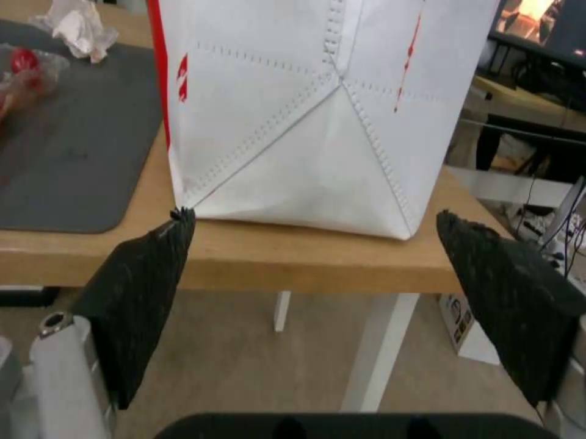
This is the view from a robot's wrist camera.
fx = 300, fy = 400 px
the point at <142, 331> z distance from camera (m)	0.085
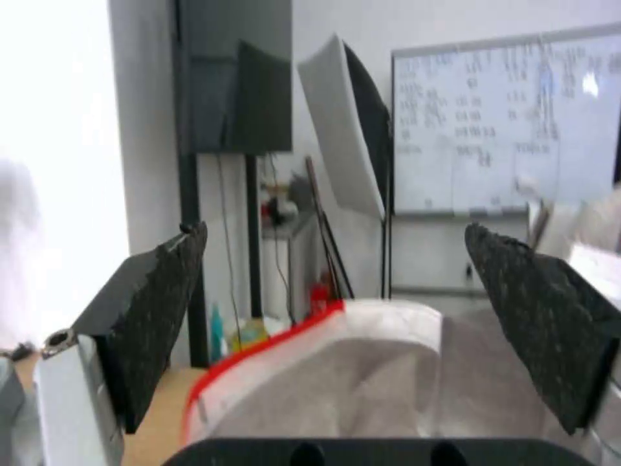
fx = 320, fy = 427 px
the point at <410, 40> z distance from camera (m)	2.596
